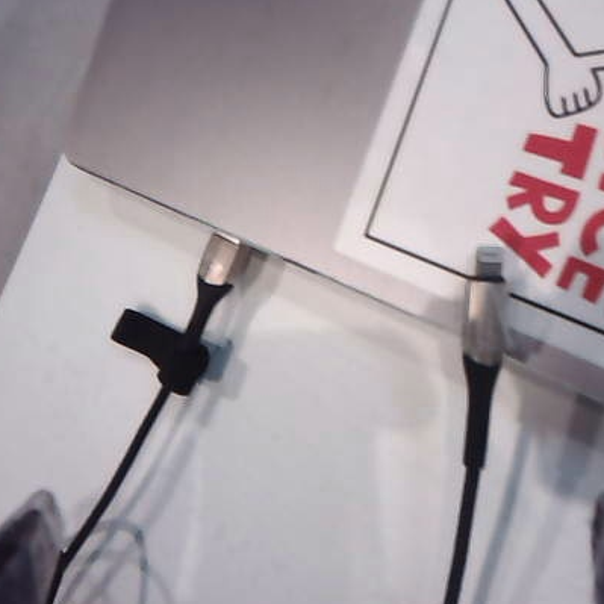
Input: How far must the end effector move forward until its tips are level with the sticker in metres?
Output: 0.092 meters.
Input: Camera view: the sticker left or right of the gripper?
Output: That's right.
Input: how do i move the hand so it points straight at the laptop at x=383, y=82, left/right and up/down
I need it in metres.
Output: Move 0.009 meters right and 0.028 meters up.
Input: Looking at the wrist camera feed, what's the up/down separation between the sticker and the gripper's pointing line in metres?
Output: Should be 0.028 meters up.
Input: How far in front of the tool tip does the laptop sit along the gripper's axis, ignoring sideways offset in metres?
Output: It's 0.124 meters.
